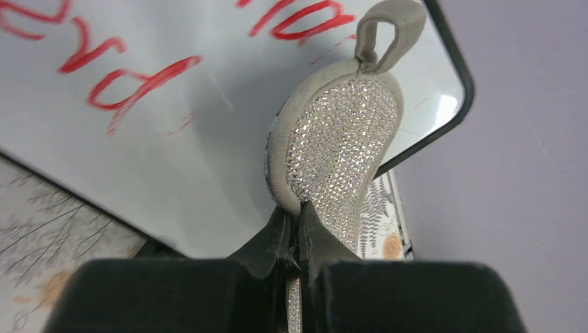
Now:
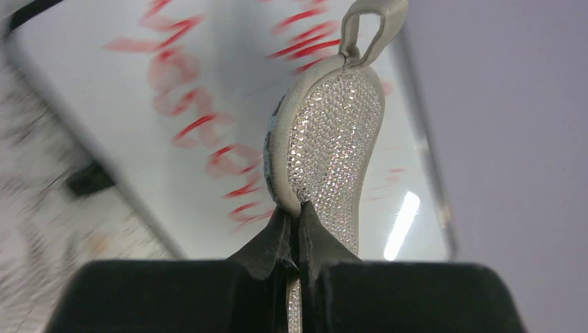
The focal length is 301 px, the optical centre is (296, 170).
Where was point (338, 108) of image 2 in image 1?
moved
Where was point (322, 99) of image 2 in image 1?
moved
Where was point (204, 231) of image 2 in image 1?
[71, 144]
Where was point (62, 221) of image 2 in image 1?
out of view
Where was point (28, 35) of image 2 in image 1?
out of view
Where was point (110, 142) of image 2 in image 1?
out of view
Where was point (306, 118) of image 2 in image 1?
moved
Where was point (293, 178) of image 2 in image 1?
moved
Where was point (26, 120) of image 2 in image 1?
out of view
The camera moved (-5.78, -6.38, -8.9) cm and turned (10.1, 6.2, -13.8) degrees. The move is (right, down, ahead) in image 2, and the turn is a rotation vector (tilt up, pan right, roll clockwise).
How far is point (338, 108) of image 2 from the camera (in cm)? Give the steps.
In image 1: it moved, so can't triangulate
Estimated depth ~ 13.9 cm
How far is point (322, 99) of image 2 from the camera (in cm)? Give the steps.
In image 1: it moved, so can't triangulate
Estimated depth ~ 13.2 cm
